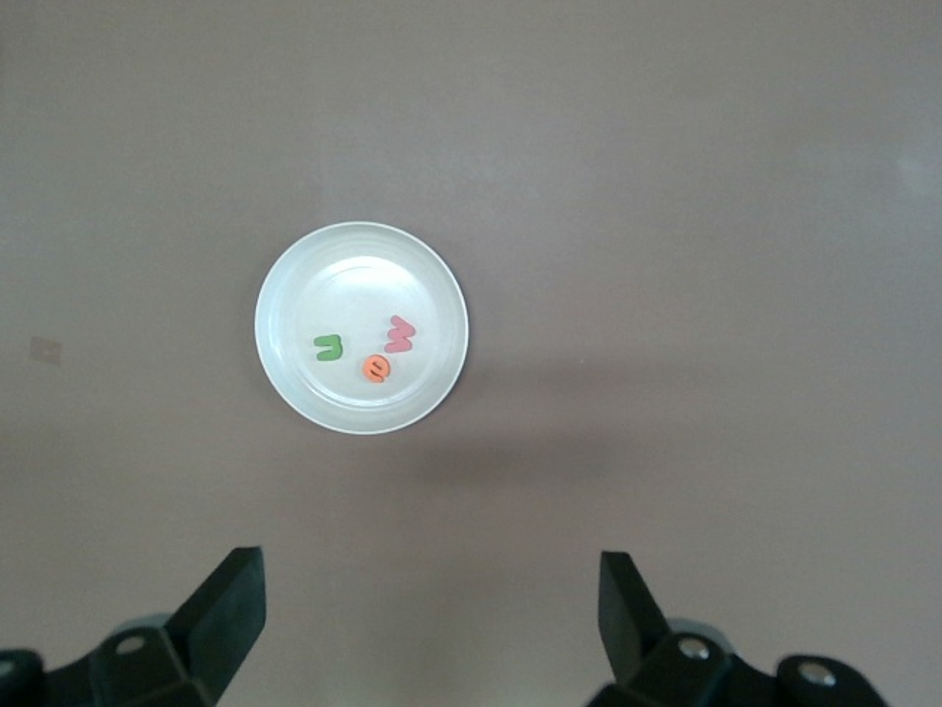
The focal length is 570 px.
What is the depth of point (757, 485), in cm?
57.5
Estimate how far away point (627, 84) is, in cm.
51.9
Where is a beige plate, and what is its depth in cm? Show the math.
Location: (324, 279)
Edges: (255, 328), (468, 328)
Apparent size = 468 - 255 = 213 px
Physical size ~ 19.9 cm
Distance from the camera = focal length * physical size / apparent size = 570 * 19.9 / 213 = 53.3 cm
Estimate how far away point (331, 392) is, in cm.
55.6
